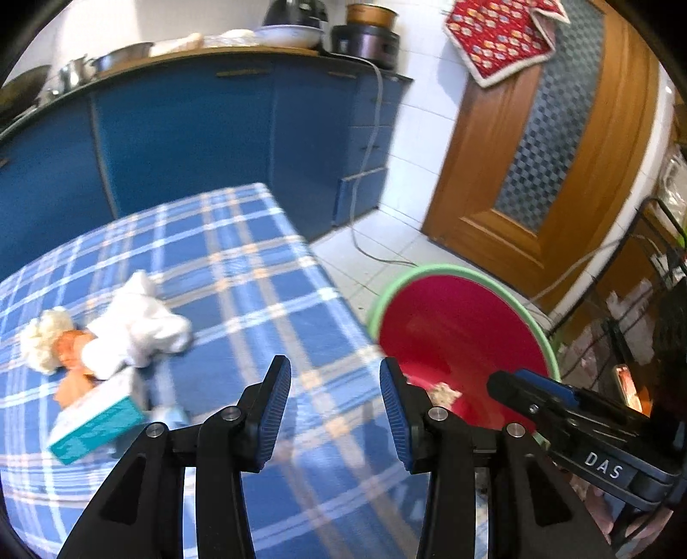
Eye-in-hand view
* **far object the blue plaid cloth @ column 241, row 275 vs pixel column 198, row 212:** Pixel column 198, row 212
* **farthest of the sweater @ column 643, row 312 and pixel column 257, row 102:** Not found
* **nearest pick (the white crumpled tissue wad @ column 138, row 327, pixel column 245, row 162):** The white crumpled tissue wad @ column 138, row 327
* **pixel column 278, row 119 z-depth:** 62 cm
